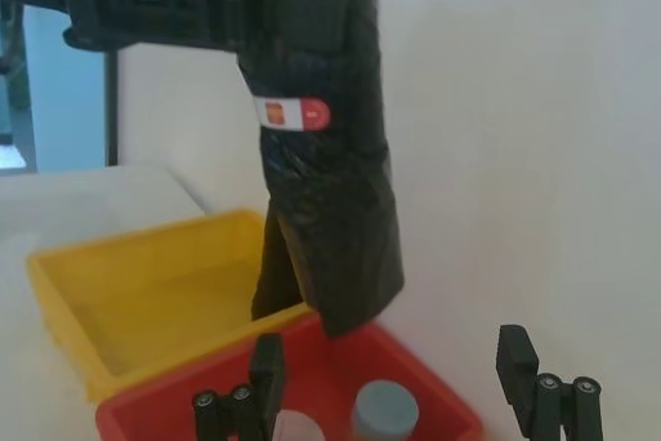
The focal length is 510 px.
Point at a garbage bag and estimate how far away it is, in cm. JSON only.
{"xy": [309, 68], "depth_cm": 15.7}
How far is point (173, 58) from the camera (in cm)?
69.9
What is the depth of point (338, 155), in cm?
17.1
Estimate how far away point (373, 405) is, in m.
0.381
